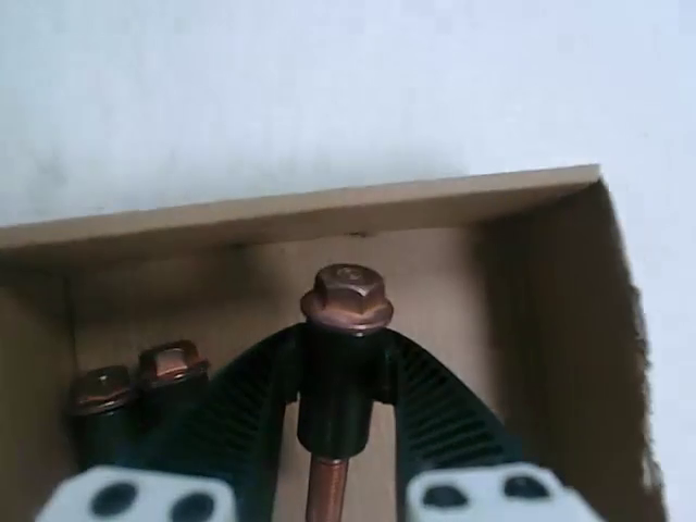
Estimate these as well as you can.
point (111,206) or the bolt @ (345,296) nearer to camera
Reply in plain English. Of point (111,206) and the bolt @ (345,296), the lower depth value goes to the bolt @ (345,296).
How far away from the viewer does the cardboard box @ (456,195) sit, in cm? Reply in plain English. The cardboard box @ (456,195) appears at a camera distance of 12.7 cm.
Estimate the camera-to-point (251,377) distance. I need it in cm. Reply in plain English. In camera coordinates, point (251,377) has a depth of 10.6 cm.
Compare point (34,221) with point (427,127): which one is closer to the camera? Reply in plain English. Weighing point (34,221) against point (427,127) for camera distance, the nearer is point (34,221).
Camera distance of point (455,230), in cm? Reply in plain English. In camera coordinates, point (455,230) has a depth of 18.1 cm.
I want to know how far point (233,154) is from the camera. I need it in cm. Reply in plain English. Point (233,154) appears at a camera distance of 17.3 cm.
